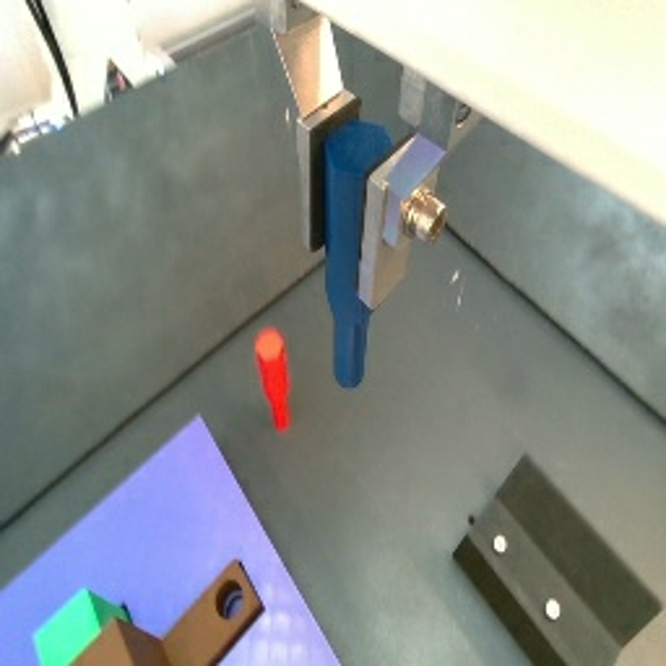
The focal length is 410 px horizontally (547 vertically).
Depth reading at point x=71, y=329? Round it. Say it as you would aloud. fifteen inches
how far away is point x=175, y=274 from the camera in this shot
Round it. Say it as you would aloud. sixteen inches
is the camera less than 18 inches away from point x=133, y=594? yes
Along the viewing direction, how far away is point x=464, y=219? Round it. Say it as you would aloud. twenty inches
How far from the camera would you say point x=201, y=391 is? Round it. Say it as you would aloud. seventeen inches
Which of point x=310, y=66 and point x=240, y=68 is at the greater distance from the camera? point x=240, y=68
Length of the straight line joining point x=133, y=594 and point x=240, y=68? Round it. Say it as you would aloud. fifteen inches
